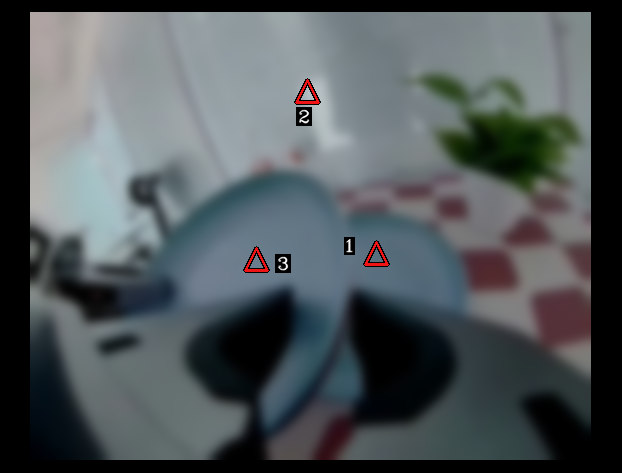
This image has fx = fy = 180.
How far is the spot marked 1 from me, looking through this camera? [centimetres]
24.8
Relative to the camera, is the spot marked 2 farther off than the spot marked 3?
yes
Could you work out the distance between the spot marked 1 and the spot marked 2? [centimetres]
41.9
